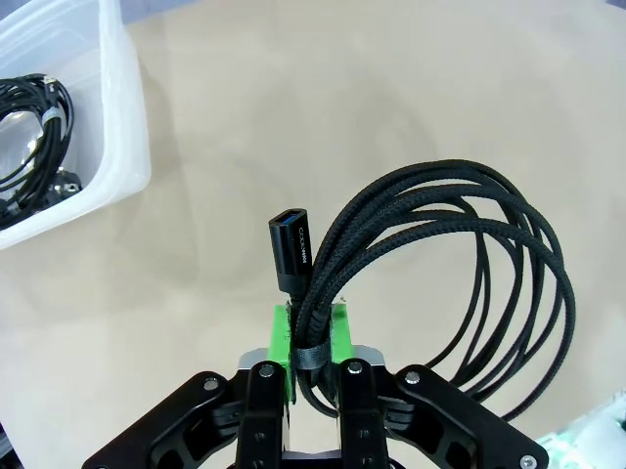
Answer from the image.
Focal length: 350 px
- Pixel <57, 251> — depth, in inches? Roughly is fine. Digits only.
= 12
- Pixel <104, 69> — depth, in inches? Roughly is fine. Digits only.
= 8
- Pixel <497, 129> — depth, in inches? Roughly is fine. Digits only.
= 13
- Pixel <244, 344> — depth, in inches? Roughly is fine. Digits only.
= 13
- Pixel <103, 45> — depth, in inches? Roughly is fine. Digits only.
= 8
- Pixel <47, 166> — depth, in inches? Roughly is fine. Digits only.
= 10
